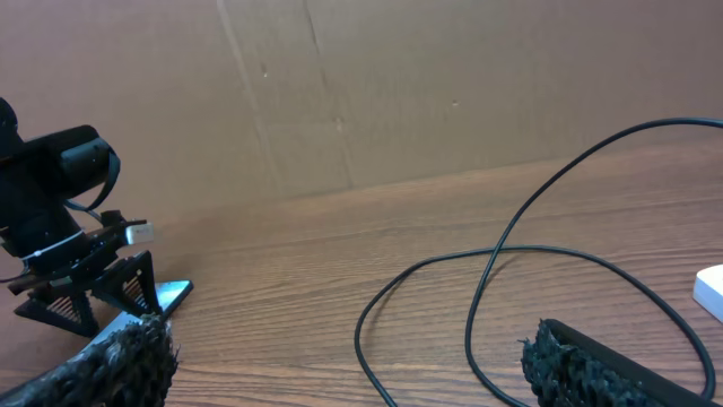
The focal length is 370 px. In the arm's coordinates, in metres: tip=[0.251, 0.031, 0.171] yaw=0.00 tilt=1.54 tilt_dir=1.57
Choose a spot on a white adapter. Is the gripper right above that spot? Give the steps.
White adapter: at (708, 278)
Going straight down, the gripper lands: below the image
Offset right in the image ≈ 0.235 m
Offset up in the image ≈ 0.152 m
Image right, in the arm's axes = (cos(yaw), sin(yaw)) = (cos(0.00), sin(0.00)) = (1.000, 0.000)
Image up, in the arm's axes = (-sin(yaw), cos(yaw)) = (0.000, 1.000)
Move = offset right × image right + offset up × image up = 0.235 × (1.000, 0.000) + 0.152 × (0.000, 1.000) = (0.235, 0.152) m
Target = tip + move = (0.251, 0.031) + (0.235, 0.152) = (0.486, 0.183) m
Distance to move = √(0.235² + 0.152²) = 0.280 m
Lined up (within 0.02 m)? 0.280 ≥ 0.02, so no
